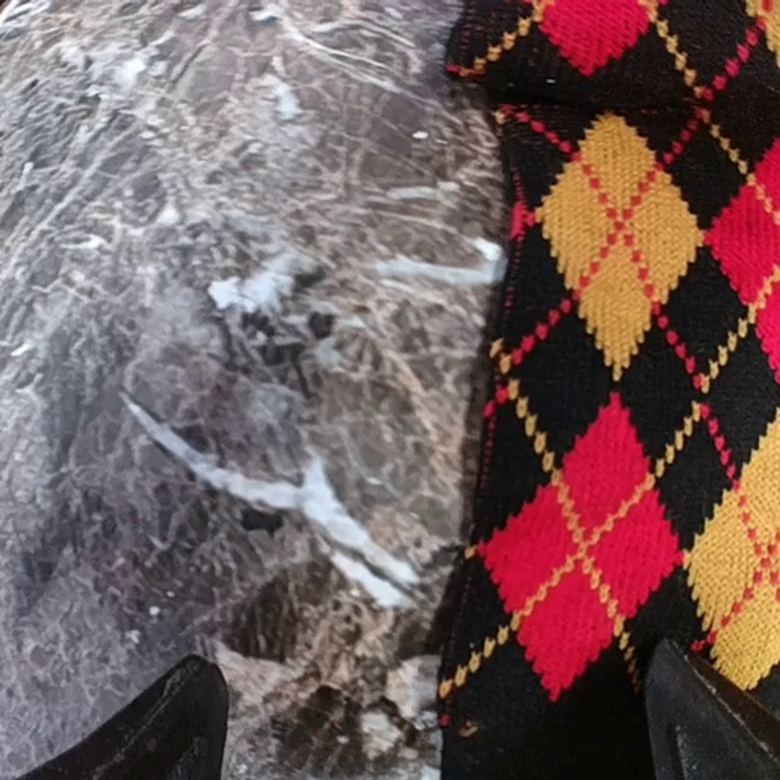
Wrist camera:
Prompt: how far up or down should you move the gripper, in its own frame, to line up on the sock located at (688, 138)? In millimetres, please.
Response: You'd move 92 mm up.

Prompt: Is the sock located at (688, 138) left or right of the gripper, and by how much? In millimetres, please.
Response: Something like 52 mm right.

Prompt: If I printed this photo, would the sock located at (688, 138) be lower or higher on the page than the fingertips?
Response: In the photo, the sock located at (688, 138) appears higher than the fingertips.

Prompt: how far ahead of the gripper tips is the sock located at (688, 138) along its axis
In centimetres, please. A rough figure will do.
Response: Roughly 5 cm ahead of the tips.

